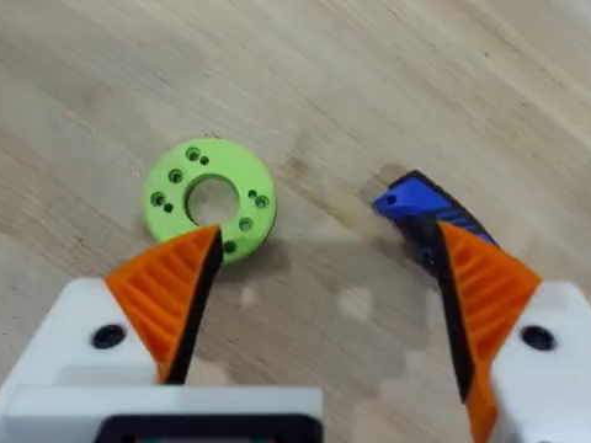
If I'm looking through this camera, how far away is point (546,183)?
37.2 centimeters
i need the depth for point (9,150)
31.4 centimeters
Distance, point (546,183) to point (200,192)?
28.4 centimeters
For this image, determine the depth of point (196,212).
32.5 centimeters
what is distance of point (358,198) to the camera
34.7 centimeters
